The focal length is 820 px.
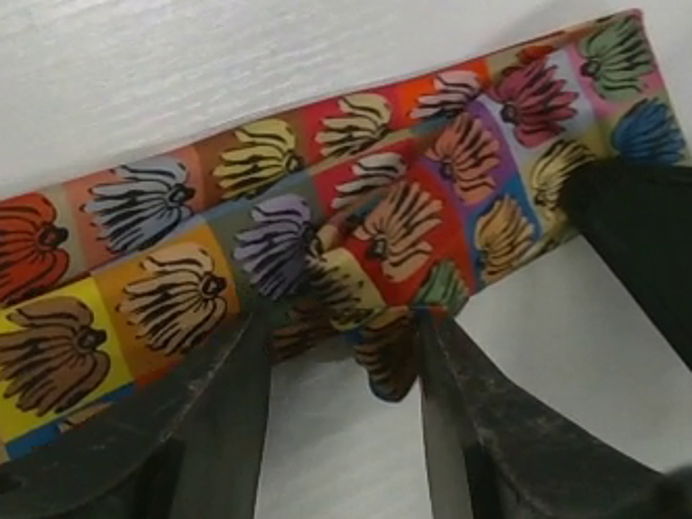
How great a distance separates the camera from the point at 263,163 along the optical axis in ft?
0.502

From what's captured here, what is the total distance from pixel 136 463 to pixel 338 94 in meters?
0.096

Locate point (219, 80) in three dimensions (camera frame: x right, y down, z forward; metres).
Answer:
(-0.023, -0.032, 0.148)

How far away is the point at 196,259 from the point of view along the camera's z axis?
0.477ft

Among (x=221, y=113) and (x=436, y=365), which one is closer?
(x=436, y=365)

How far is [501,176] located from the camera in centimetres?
16.1

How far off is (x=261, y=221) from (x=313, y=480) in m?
0.057

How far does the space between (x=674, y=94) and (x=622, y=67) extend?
0.034 m

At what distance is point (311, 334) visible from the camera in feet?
0.529

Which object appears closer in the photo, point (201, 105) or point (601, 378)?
point (201, 105)

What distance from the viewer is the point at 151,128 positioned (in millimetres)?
144

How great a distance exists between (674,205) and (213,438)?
0.101m

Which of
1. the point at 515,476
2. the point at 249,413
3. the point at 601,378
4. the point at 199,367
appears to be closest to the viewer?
the point at 515,476

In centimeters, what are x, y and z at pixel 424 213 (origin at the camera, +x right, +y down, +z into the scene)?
(1.4, -0.8, 15.0)

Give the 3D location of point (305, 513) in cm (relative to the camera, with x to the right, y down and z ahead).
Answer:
(-0.8, 5.3, 17.1)

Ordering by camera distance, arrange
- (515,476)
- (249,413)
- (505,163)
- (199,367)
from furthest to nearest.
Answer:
1. (505,163)
2. (249,413)
3. (199,367)
4. (515,476)

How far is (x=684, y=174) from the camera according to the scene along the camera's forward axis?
0.155 metres

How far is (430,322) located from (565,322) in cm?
6.7

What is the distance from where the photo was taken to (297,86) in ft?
0.506

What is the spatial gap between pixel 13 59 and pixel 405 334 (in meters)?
0.082

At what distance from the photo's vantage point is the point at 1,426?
0.136 meters

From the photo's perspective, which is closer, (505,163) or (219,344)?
(219,344)

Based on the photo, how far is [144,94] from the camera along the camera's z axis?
0.469ft
